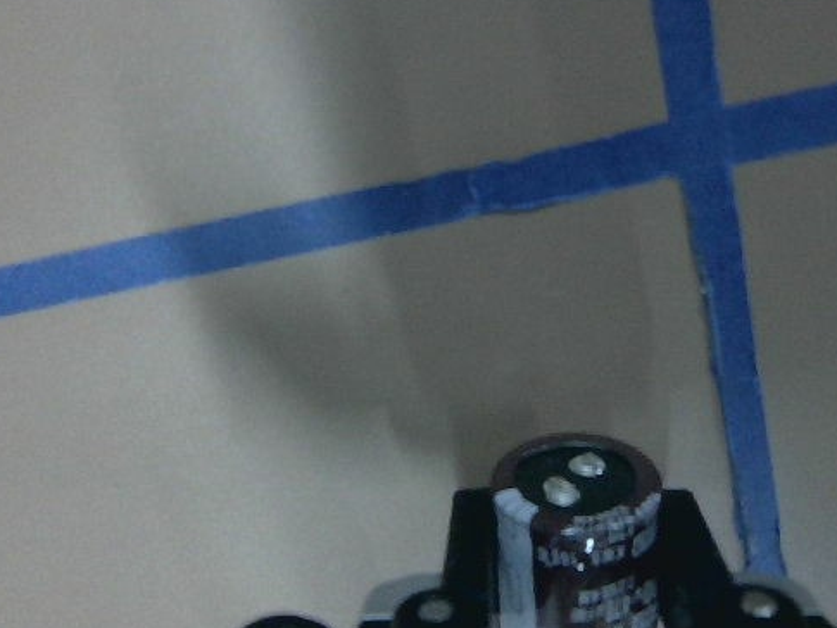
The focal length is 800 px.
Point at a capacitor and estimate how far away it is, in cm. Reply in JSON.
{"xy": [575, 496], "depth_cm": 14.0}
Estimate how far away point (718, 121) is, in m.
0.151
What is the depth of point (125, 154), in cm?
15.3
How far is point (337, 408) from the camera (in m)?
0.169
